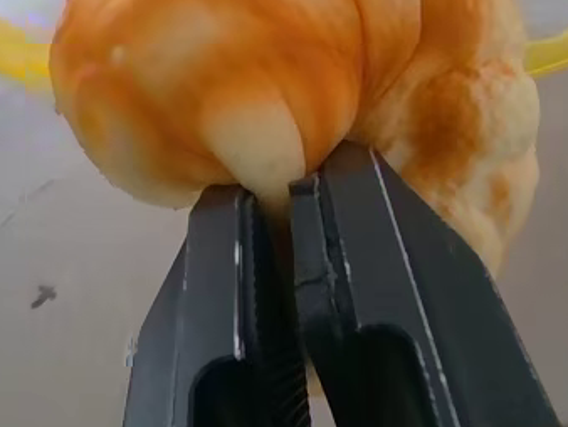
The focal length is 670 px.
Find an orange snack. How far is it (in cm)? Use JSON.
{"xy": [209, 66], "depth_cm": 8.1}
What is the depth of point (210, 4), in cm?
8.4
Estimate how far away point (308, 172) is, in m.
0.083
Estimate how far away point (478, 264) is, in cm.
6.6
